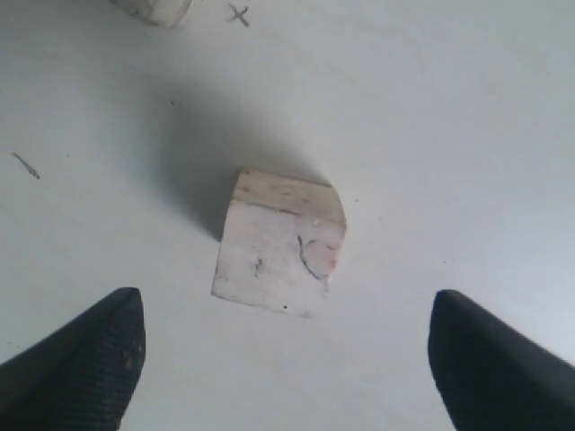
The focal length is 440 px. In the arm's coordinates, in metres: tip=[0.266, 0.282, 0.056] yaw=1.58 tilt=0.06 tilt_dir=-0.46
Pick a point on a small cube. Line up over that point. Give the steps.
Small cube: pixel (284, 229)
Where the gripper would land: (286, 251)
Error right in the image ≈ -0.001 m
Error up in the image ≈ 0.008 m
Image right, in the arm's axes = (cos(yaw), sin(yaw)) = (cos(1.58), sin(1.58)) = (-0.009, 1.000)
Image up, in the arm's axes = (-sin(yaw), cos(yaw)) = (-1.000, -0.009)
Move = error right * image right + error up * image up = -0.001 * (-0.009, 1.000) + 0.008 * (-1.000, -0.009) = (-0.008, -0.001) m
Target = tip + move = (0.266, 0.282) + (-0.008, -0.001) = (0.258, 0.281) m
Length of the move = sqrt((-0.008)^2 + (-0.001)^2) = 0.008 m
Lined up to begin with (within 0.02 m)? 0.008 < 0.02, so yes
